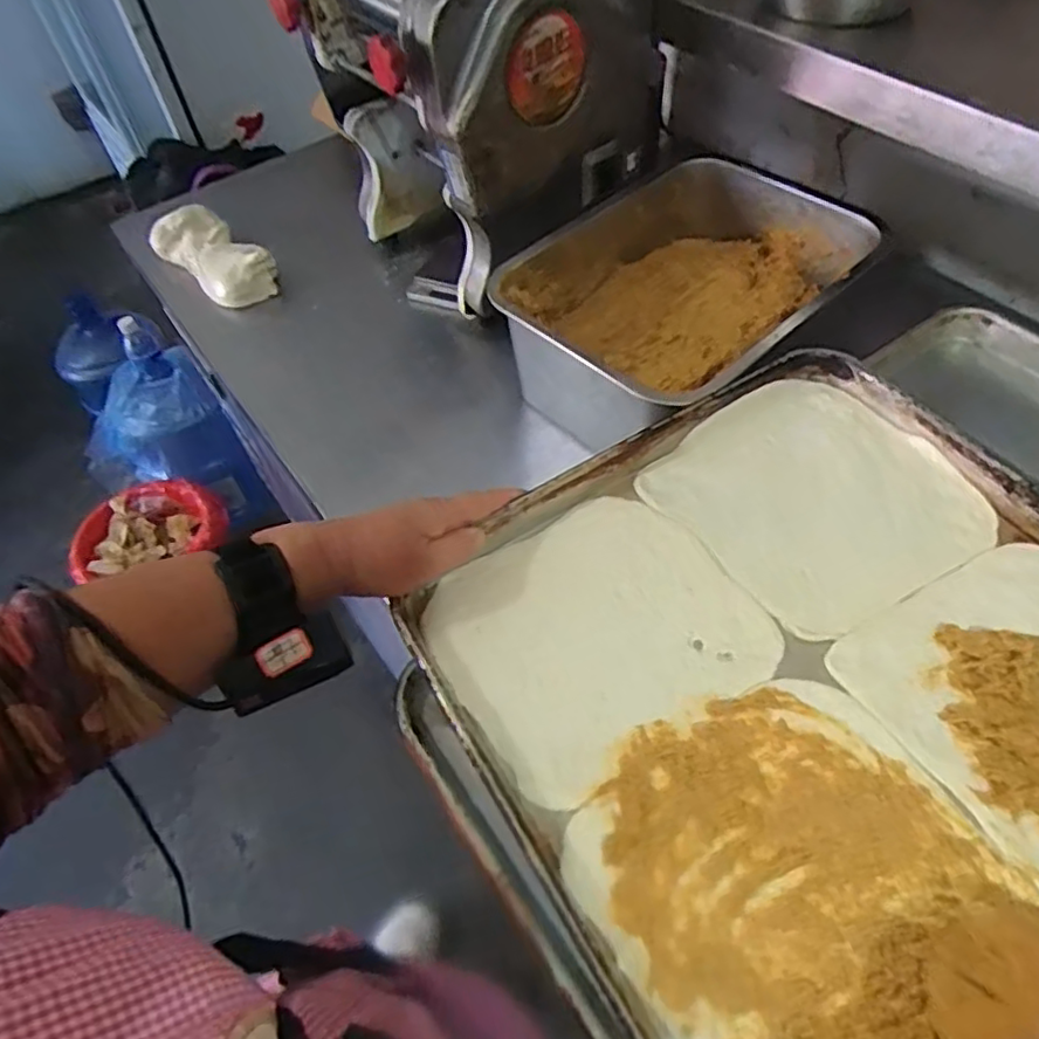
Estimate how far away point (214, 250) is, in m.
0.911
